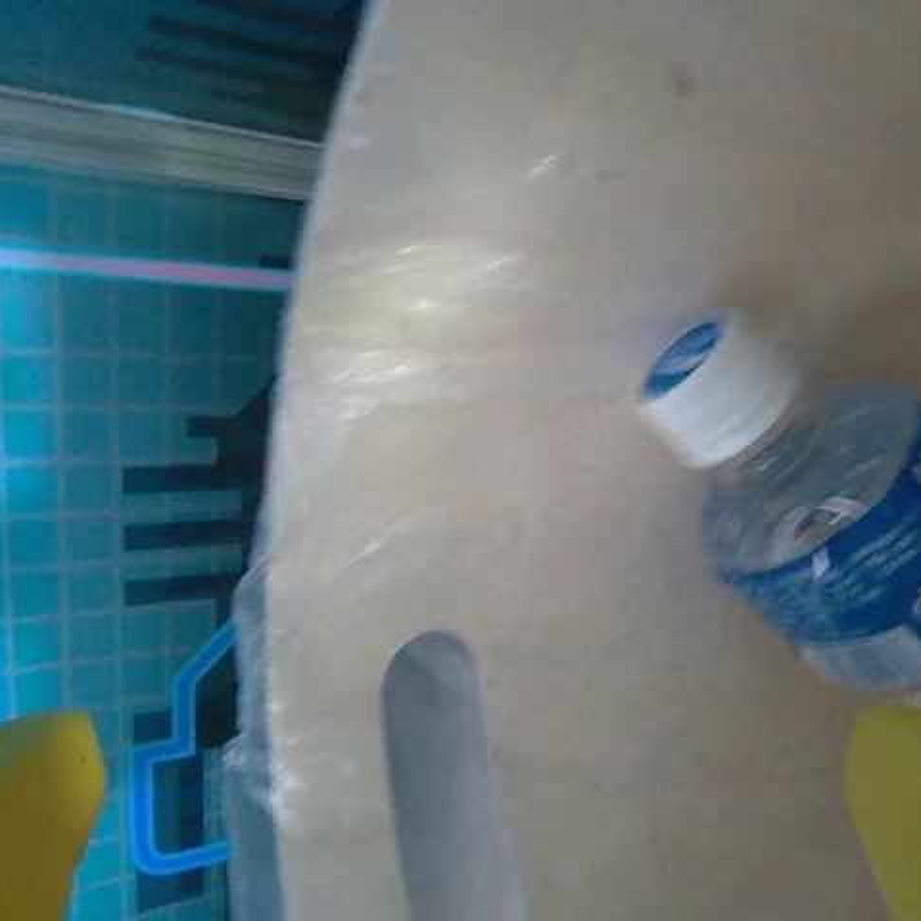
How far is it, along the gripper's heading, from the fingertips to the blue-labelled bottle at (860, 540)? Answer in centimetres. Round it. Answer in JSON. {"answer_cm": 7}
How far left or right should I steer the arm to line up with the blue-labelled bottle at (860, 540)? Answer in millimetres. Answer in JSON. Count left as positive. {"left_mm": -86}
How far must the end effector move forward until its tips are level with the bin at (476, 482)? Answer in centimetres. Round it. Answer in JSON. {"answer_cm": 9}
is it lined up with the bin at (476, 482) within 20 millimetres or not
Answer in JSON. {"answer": true}
